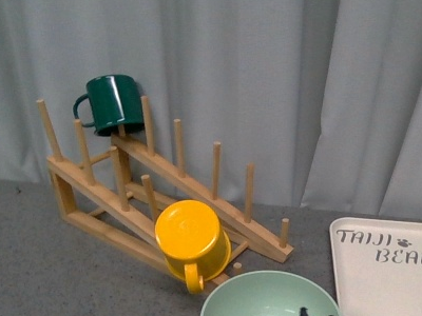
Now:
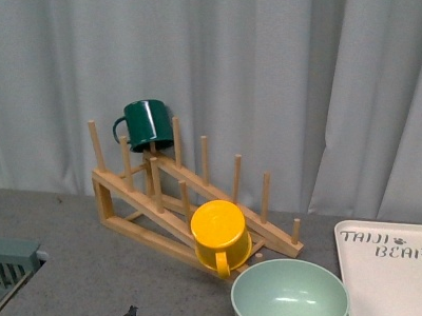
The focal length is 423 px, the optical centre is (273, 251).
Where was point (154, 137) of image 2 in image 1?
[122, 119]
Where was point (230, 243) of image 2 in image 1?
[202, 253]
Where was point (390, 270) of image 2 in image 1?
[393, 279]
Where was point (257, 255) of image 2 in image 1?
[236, 265]
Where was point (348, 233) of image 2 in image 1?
[346, 232]
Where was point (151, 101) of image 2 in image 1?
[118, 77]
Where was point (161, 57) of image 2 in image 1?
[128, 24]
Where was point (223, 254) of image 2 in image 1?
[193, 266]
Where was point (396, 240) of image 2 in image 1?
[400, 242]
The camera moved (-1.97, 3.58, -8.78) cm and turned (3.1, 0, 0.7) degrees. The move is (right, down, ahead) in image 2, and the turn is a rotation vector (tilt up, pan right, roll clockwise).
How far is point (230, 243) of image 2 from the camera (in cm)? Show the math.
Match in image 1: (202, 253)
Lens distortion: small
Without the rotation = (202, 253) rotated by (-3.1, 0, -0.7) degrees = (202, 277)
Disparity in y = 277 - 243 = 34 px
Pixels from centre = 277 - 251 = 26 px
Depth = (focal length * move down - pixels from centre * move ahead) / disparity = (423 * 3.58 - 26 * (-8.78)) / 34 = (1514.34 - (-228.28)) / 34 = 1742.62 / 34 = 51.3 cm
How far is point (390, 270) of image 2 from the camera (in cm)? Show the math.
Match in image 1: (393, 279)
Lens distortion: small
Without the rotation = (393, 279) rotated by (-3.1, 0, -0.7) degrees = (394, 301)
Disparity in y = 301 - 270 = 31 px
Pixels from centre = 301 - 251 = 50 px
Depth = (focal length * move down - pixels from centre * move ahead) / disparity = (423 * 3.58 - 50 * (-8.78)) / 31 = (1514.34 - (-439)) / 31 = 1953.34 / 31 = 63.0 cm
